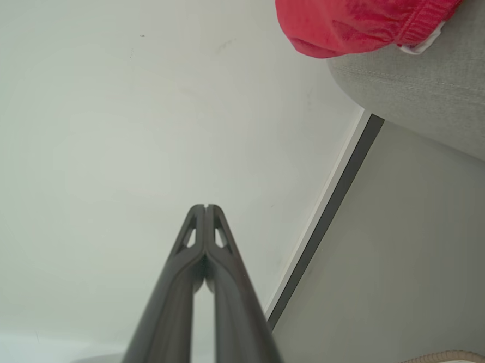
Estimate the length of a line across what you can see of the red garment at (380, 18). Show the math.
Actual size ~ 12.7 cm
Edges: (278, 18), (448, 18)
Size in pixels = 448 - 278 = 170 px
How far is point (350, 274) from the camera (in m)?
0.685
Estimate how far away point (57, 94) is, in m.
0.565
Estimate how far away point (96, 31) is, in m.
0.514
